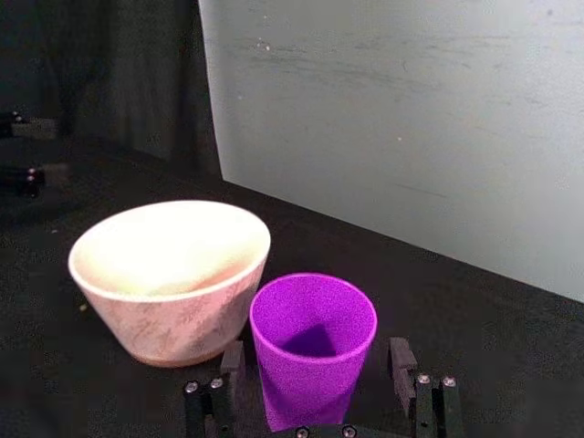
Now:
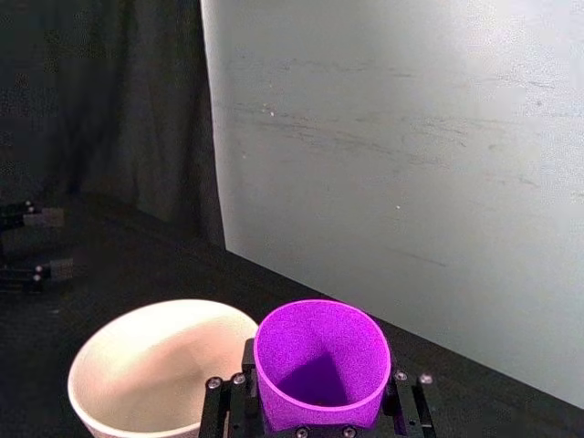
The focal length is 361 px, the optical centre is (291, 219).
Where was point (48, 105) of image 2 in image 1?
[31, 39]
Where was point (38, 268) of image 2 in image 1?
[31, 170]
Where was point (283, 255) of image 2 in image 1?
[282, 197]
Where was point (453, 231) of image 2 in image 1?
[455, 159]
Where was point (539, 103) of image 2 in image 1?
[550, 12]
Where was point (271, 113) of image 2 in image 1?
[266, 47]
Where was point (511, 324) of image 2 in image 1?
[511, 251]
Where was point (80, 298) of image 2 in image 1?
[78, 221]
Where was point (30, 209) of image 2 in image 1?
[18, 118]
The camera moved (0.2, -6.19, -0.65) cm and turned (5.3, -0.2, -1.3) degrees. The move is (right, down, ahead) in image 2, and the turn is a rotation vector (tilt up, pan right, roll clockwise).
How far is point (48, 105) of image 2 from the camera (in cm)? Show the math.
Match in image 1: (31, 39)
Lens distortion: small
Without the rotation = (31, 39) rotated by (-5.3, 0.2, 1.3) degrees = (47, 74)
Parallax in y = 74 - 105 = -31 px
Pixels from centre = 74 - 219 = -145 px
Depth = (focal length · move down - pixels from centre · move ahead) / parallax = (361 · (-6.19) - (-145) · (-0.65)) / (-31) = (-2234.59 - 94.25) / (-31) = -2328.84 / (-31) = 75.1 cm
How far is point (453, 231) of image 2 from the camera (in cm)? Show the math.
Match in image 1: (455, 159)
Lens distortion: small
Without the rotation = (455, 159) rotated by (-5.3, 0.2, 1.3) degrees = (456, 197)
Parallax in y = 197 - 231 = -34 px
Pixels from centre = 197 - 219 = -22 px
Depth = (focal length · move down - pixels from centre · move ahead) / parallax = (361 · (-6.19) - (-22) · (-0.65)) / (-34) = (-2234.59 - 14.3) / (-34) = -2248.89 / (-34) = 66.1 cm
